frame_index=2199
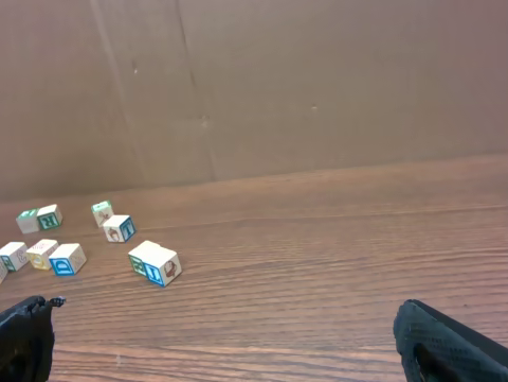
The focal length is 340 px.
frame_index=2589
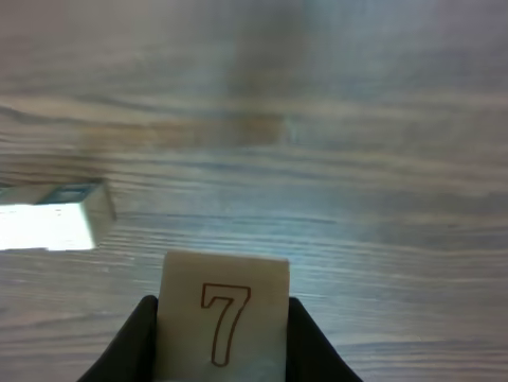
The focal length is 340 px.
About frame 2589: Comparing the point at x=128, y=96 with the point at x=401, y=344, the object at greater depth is the point at x=401, y=344.
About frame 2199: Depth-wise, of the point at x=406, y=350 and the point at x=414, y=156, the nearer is the point at x=406, y=350.
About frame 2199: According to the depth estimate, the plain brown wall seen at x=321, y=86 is 56.1 cm from the camera.
